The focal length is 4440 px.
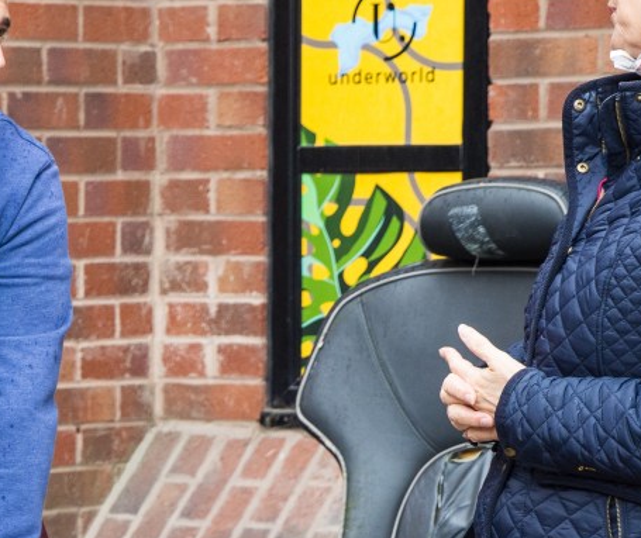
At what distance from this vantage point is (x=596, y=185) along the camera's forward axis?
6.14 meters

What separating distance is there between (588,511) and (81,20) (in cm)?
643

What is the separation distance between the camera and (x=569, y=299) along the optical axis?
595 centimetres

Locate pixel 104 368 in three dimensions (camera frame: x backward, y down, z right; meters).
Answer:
(-12.38, 0.28, -0.60)

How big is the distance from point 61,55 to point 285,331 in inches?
39.9

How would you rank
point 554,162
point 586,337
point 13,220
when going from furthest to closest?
point 554,162
point 13,220
point 586,337

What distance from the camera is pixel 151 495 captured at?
1226 centimetres

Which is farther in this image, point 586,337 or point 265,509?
point 265,509

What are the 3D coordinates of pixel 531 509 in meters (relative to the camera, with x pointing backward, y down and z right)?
(-6.01, 0.32, 0.29)

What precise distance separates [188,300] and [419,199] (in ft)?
2.84

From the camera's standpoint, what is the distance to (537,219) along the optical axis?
9.09m

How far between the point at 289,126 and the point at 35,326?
16.0 ft

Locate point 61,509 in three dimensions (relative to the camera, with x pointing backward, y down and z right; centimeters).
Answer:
(-1218, 66, -71)

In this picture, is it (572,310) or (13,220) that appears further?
(13,220)

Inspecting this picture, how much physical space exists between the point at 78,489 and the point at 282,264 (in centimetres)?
85

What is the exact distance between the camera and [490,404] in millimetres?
6105

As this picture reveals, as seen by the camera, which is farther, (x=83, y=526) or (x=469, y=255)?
(x=83, y=526)

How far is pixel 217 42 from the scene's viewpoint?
1241 centimetres

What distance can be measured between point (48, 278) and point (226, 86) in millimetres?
4859

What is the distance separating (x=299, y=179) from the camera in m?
12.3

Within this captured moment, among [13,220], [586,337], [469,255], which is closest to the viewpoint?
[586,337]

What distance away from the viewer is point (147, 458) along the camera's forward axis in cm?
1245

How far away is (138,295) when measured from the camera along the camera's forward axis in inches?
494
